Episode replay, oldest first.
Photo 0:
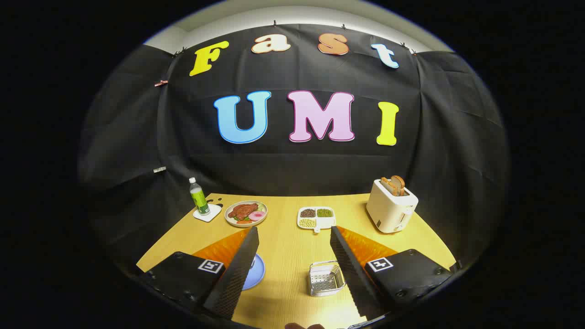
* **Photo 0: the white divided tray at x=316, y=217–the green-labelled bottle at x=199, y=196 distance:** 55.6 centimeters
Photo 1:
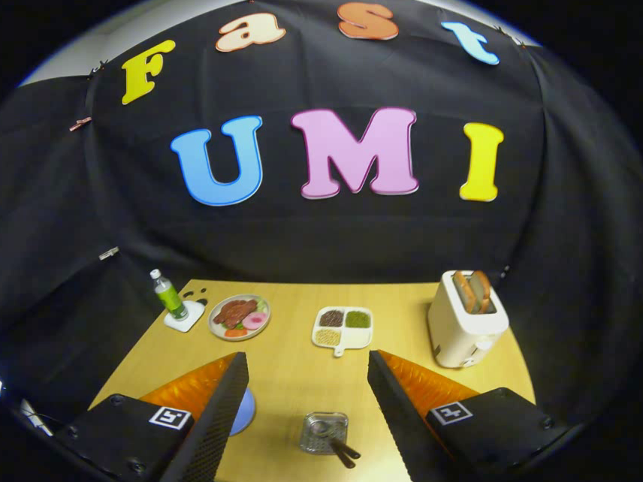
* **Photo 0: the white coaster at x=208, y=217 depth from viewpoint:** 61.3 centimeters
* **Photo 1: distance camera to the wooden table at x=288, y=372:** 50.7 centimeters
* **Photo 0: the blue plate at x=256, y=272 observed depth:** 33.2 centimeters
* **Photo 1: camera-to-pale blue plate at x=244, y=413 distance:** 38.4 centimeters
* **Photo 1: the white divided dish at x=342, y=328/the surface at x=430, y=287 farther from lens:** the surface at x=430, y=287
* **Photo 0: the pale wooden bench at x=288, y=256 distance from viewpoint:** 41.1 centimeters
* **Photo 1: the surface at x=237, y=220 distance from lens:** 82.3 centimeters
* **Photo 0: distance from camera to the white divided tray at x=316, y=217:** 60.2 centimeters
